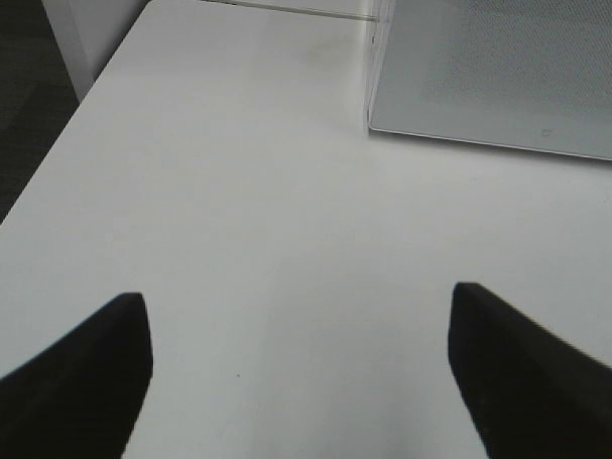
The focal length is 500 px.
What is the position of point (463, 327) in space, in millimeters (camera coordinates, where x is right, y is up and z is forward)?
(35, -22, 114)

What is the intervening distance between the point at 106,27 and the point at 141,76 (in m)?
0.086

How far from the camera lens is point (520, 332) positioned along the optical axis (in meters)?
0.095

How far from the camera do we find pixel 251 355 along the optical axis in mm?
376

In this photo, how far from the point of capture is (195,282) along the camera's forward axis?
413mm

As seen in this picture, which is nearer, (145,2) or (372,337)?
(372,337)

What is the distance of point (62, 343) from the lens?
9.4 cm

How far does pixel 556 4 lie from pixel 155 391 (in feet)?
1.379

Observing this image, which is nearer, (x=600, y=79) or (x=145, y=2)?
(x=600, y=79)

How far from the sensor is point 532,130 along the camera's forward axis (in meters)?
0.497

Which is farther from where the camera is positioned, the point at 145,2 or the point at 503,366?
the point at 145,2

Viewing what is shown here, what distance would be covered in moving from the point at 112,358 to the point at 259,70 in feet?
1.808

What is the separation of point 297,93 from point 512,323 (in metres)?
0.515

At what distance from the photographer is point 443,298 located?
41.4cm

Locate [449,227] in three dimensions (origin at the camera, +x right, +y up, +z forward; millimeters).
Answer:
(132, 2, 462)

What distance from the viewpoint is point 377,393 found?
14.29 inches

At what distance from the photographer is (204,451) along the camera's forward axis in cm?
33.5

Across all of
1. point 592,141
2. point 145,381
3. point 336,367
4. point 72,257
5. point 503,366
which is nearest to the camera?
point 503,366

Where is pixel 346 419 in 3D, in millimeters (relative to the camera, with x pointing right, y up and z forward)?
(28, -130, 351)

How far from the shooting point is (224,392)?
1.177 ft

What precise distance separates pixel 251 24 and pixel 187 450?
0.539 metres

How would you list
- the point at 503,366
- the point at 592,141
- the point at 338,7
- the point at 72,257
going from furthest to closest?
the point at 338,7 → the point at 592,141 → the point at 72,257 → the point at 503,366

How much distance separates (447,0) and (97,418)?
403 mm
